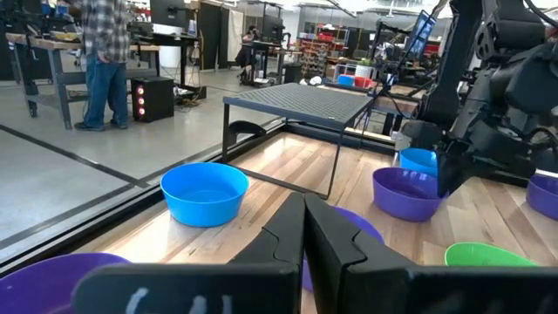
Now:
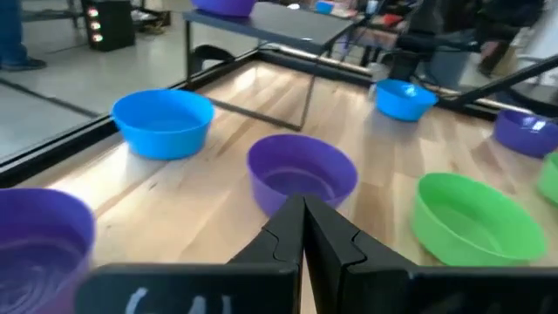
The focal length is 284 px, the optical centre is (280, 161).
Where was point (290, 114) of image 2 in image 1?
[318, 183]
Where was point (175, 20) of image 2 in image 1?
[209, 94]
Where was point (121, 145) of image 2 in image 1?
[164, 213]
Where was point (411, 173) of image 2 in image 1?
[440, 242]
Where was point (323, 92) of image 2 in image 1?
[348, 162]
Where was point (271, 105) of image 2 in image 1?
[299, 174]
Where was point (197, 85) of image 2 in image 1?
[231, 157]
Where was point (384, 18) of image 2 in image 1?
[403, 88]
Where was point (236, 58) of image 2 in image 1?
[266, 131]
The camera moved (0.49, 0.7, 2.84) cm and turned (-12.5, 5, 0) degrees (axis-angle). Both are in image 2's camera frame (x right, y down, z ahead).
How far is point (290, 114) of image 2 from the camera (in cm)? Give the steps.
Same point in image 1: (318, 183)
Lens distortion: small
With the camera's turn undone = (318, 183) rotated by (12.5, -5, 0) degrees = (293, 121)
Disparity in y = 121 - 114 = 7 px, too small to triangulate
Depth ≈ 48.2 cm
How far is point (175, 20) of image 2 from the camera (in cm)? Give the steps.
Same point in image 1: (209, 94)
Lens distortion: small
With the camera's turn undone = (209, 94) rotated by (12.5, -5, 0) degrees = (175, 21)
Disparity in y = 21 - 20 = 1 px, too small to triangulate
Depth ≈ 343.5 cm
